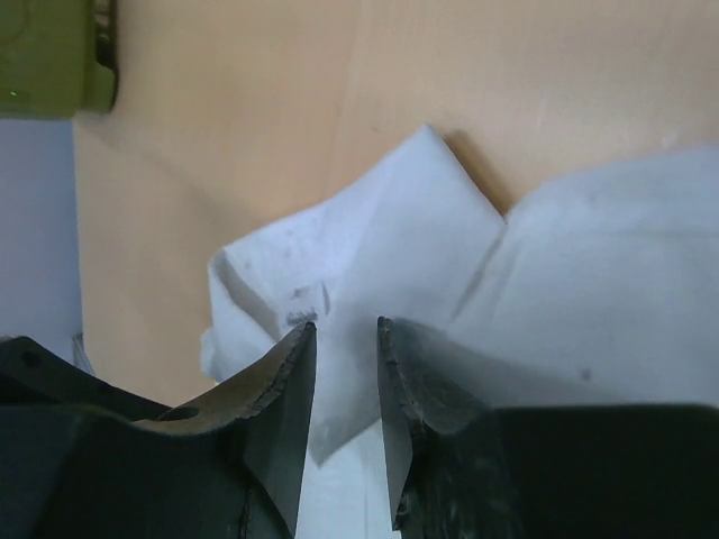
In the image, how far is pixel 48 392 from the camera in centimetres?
18.0

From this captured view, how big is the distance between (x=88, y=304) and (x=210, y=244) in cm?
46.8

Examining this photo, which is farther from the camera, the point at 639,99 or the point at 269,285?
the point at 269,285

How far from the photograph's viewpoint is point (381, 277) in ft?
0.488

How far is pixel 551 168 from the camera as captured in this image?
0.413ft

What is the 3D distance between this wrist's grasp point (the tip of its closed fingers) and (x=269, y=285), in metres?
0.060

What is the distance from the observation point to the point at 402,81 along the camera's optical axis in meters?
0.161

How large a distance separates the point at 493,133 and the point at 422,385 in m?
0.087

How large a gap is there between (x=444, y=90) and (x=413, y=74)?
1.5 centimetres

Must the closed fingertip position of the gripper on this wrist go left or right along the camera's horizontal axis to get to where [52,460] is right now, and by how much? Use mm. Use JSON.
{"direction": "left", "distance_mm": 17}

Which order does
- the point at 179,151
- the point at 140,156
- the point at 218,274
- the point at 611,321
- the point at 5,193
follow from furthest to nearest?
the point at 5,193 → the point at 140,156 → the point at 179,151 → the point at 218,274 → the point at 611,321

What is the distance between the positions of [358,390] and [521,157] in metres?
0.096

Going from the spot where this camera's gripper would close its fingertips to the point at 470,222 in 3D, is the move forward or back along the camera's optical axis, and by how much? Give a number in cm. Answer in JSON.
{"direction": "back", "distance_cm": 2.5}

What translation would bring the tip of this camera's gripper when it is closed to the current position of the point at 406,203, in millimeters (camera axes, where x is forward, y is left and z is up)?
(-9, -19, 41)

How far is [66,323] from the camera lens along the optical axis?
2.266 ft

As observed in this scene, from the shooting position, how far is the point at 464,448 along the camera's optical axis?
0.131ft

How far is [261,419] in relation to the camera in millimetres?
71

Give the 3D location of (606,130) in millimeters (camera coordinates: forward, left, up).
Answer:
(114, -63, 37)

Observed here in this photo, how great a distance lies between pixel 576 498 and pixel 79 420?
3.7cm

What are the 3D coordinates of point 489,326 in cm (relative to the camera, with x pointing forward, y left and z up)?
(12.3, -3.5, -1.5)

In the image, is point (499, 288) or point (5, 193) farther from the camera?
point (5, 193)

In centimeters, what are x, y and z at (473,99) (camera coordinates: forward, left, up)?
(14.1, -3.6, 5.5)

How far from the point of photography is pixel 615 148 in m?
0.113

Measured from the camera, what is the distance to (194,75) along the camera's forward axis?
0.289 m

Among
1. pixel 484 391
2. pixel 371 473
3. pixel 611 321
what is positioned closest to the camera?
pixel 611 321

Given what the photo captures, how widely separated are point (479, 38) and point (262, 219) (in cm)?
15.1

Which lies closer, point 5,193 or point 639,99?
point 639,99
